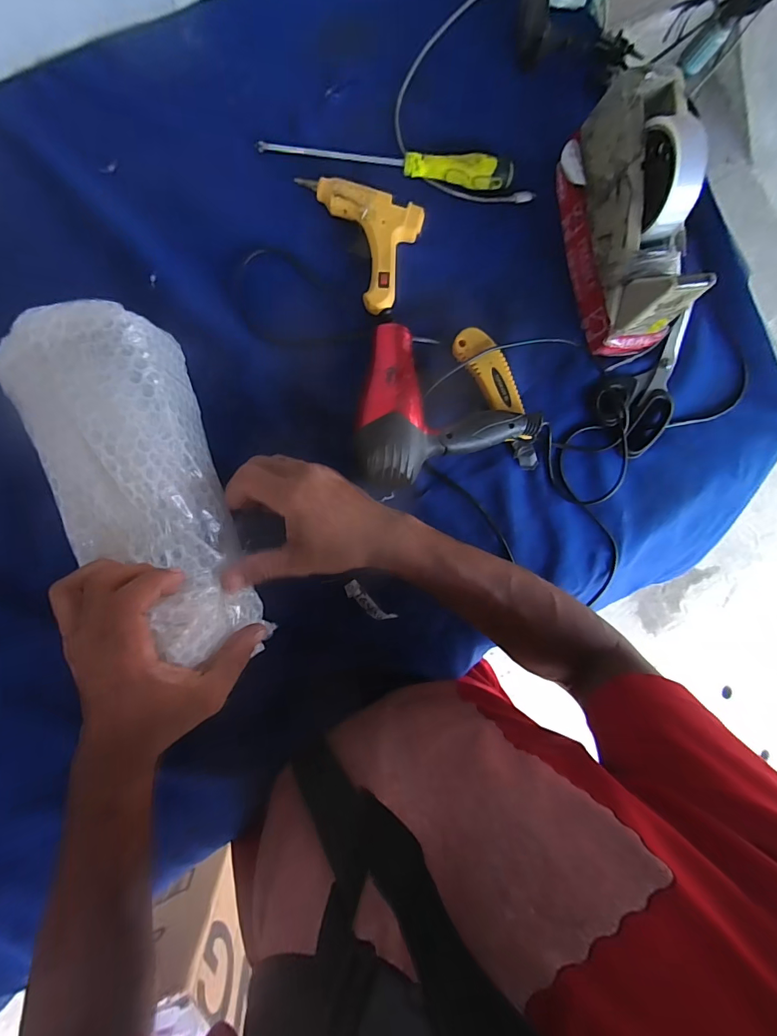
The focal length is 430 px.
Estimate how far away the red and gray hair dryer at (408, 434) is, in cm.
40.6
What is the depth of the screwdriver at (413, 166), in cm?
42.7
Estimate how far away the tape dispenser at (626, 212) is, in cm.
41.6
